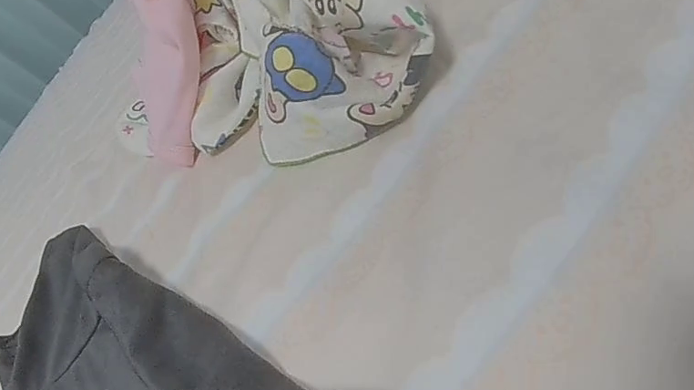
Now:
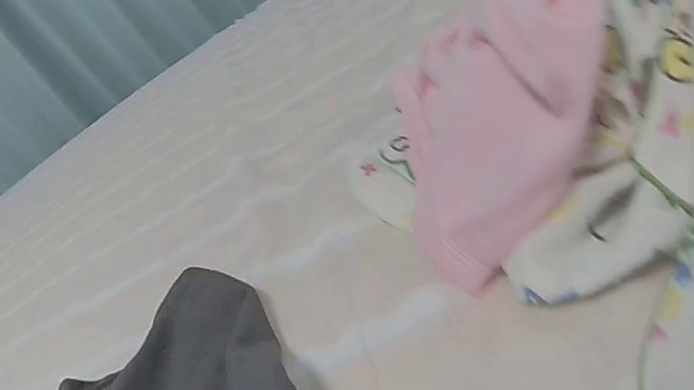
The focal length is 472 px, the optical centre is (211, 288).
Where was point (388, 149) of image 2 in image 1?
[132, 113]
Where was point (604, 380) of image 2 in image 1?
[250, 167]
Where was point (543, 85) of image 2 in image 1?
[166, 38]
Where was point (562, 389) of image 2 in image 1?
[232, 183]
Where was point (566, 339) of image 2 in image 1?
[232, 160]
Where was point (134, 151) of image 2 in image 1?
[6, 200]
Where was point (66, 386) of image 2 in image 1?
out of view
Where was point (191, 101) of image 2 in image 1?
[37, 145]
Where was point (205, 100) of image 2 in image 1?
[46, 140]
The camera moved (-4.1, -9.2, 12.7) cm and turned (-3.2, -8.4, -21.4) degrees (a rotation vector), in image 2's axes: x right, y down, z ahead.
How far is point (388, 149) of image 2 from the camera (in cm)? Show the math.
Same point in image 1: (132, 113)
Lens distortion: too large to triangulate
Depth: about 22.6 cm
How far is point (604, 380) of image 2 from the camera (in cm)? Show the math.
Same point in image 1: (250, 167)
Lens distortion: too large to triangulate
Depth: about 12.4 cm
